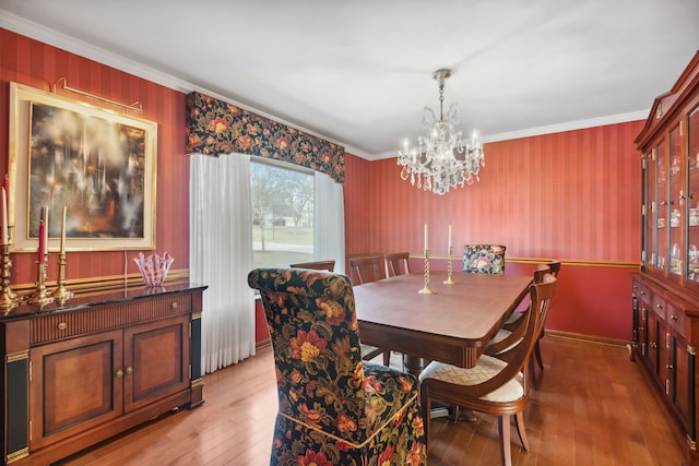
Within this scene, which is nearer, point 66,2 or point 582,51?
point 66,2

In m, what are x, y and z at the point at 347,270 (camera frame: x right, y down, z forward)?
(-0.02, 0.52, 4.52)

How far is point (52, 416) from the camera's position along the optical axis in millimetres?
1640

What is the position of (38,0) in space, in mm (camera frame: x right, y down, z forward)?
(-1659, -1242, 1729)

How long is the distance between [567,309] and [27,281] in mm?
4771

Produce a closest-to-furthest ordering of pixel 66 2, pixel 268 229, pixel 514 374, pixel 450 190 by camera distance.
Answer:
pixel 514 374 < pixel 66 2 < pixel 268 229 < pixel 450 190

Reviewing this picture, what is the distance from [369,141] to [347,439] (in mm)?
3820

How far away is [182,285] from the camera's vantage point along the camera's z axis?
2301 millimetres

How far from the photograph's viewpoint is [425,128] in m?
3.65

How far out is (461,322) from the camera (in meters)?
1.48

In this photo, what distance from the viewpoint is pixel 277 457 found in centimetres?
138

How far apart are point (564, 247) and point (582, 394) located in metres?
1.85

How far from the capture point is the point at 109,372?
72.2 inches

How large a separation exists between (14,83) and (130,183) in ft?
2.55

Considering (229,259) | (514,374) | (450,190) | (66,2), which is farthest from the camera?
(450,190)

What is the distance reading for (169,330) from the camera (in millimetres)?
2104

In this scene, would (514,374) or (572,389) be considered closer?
(514,374)

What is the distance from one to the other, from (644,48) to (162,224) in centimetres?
366

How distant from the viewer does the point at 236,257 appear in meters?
3.03

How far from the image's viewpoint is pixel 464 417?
6.82ft

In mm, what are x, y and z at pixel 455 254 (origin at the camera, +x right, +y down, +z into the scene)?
(1440, 295, 4379)

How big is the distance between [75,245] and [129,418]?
1.14 m

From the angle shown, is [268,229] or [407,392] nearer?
[407,392]
